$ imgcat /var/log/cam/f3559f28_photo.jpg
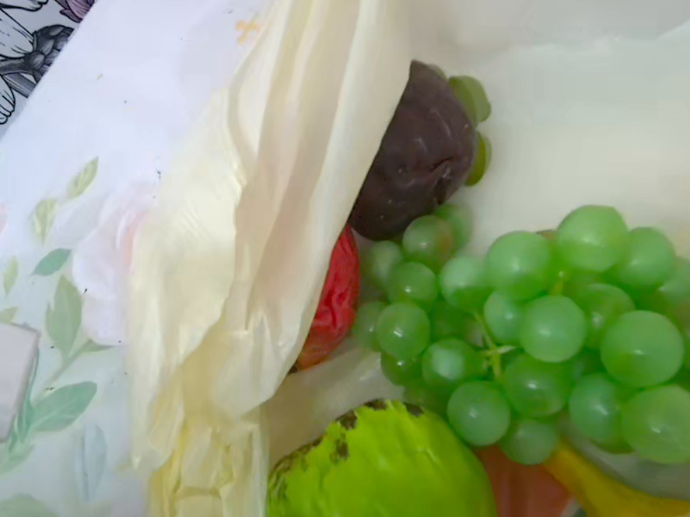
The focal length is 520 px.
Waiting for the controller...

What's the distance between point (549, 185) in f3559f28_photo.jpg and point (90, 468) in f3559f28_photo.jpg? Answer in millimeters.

Close to 240 mm.

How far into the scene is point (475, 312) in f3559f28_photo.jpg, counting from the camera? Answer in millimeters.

Somewhere near 174 mm.

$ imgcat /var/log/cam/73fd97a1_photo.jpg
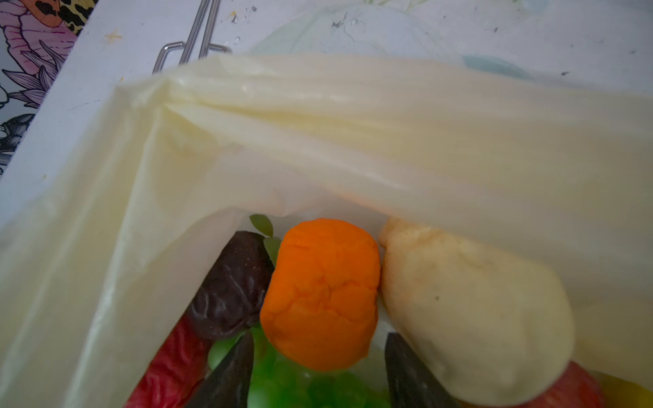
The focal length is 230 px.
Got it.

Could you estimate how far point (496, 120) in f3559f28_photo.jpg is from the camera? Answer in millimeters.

Maybe 249 mm.

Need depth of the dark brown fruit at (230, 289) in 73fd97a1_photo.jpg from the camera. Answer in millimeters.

The depth is 112 mm.

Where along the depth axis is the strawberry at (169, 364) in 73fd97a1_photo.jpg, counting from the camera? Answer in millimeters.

About 112 mm from the camera.

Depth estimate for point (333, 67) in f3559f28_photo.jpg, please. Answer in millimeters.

It's roughly 161 mm from the lens.

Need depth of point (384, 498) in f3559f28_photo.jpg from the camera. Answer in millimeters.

I'd estimate 141 mm.

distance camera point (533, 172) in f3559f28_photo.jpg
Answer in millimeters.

Its depth is about 234 mm.

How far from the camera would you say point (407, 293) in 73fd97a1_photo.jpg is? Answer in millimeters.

Looks like 94 mm.

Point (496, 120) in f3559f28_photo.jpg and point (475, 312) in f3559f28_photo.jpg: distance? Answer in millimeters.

108 mm or so.

